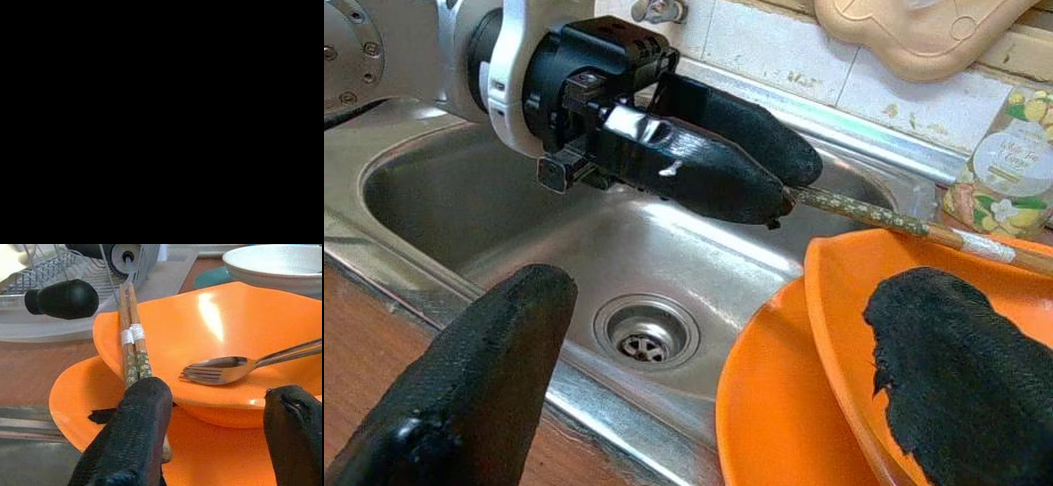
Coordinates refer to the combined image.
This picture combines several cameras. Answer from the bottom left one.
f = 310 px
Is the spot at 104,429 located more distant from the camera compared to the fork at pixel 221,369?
no
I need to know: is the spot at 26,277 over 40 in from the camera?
no
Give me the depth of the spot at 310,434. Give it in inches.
approximately 2.7 in
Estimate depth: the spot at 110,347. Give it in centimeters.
approximately 19.9 cm
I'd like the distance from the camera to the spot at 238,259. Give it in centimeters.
approximately 41.5 cm
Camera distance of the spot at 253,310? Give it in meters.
approximately 0.278 m
